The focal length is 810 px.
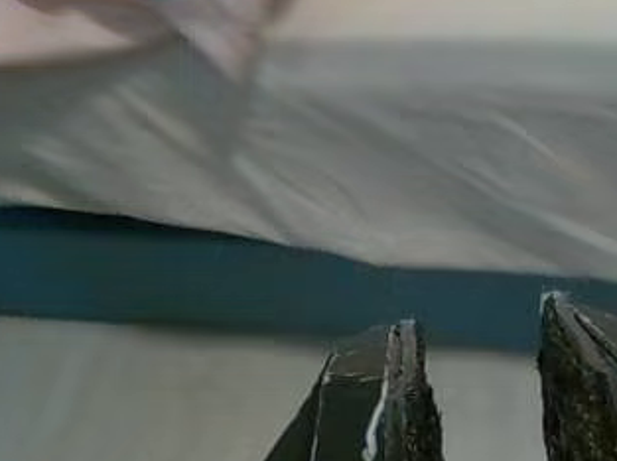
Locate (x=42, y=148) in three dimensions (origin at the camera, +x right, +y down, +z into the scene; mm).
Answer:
(-209, -64, 672)

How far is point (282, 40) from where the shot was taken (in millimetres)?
548

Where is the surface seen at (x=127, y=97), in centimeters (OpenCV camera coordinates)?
(-13.0, -9.5, 60.9)

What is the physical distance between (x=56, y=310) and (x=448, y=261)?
1.707 ft

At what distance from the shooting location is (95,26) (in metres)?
0.573

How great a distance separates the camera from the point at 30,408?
92.6 cm

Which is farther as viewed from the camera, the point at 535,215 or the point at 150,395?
the point at 150,395

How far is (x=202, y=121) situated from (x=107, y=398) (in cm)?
42.9

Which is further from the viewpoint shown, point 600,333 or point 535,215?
point 535,215

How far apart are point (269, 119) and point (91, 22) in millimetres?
134

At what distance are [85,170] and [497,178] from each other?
0.330m

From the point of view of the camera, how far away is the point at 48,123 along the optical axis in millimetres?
650

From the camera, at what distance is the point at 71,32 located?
0.573 m

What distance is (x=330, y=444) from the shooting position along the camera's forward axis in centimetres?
7.2

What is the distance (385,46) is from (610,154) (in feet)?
0.562

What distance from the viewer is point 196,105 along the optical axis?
598 millimetres

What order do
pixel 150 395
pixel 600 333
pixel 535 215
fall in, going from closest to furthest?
pixel 600 333
pixel 535 215
pixel 150 395

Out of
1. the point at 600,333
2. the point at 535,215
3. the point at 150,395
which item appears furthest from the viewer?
the point at 150,395

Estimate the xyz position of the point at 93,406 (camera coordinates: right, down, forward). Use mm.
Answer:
(-233, 195, 909)

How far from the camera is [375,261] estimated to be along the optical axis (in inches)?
26.08

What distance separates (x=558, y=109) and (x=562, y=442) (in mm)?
468

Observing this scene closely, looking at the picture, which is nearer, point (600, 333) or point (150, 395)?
point (600, 333)

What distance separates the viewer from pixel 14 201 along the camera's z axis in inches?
29.94
